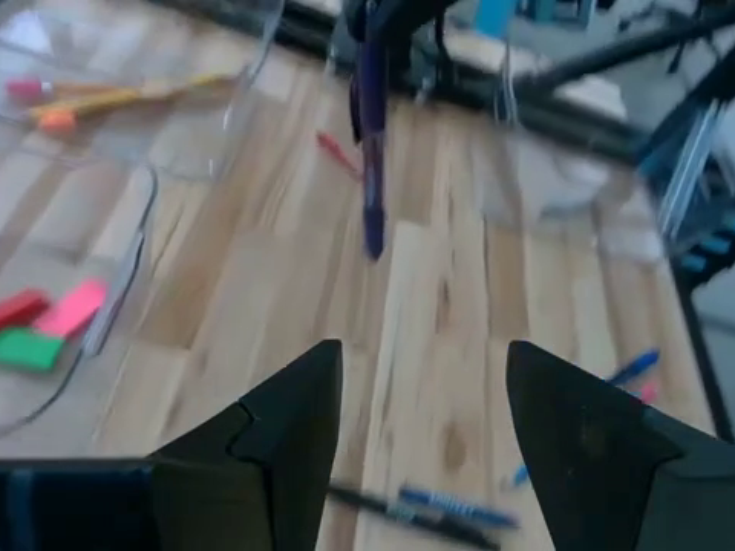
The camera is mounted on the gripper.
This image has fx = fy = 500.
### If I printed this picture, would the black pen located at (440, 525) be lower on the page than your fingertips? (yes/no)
Yes

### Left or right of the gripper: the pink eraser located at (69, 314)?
Left

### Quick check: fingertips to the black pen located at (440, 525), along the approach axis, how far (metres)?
0.150 metres

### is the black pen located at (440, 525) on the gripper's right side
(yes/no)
Yes

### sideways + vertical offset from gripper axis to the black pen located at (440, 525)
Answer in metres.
Right by 0.023 metres and down by 0.203 metres

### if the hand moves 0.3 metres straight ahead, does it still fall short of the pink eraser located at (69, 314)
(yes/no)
No

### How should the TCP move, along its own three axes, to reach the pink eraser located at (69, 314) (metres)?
Left by 0.217 metres, down by 0.075 metres and forward by 0.195 metres

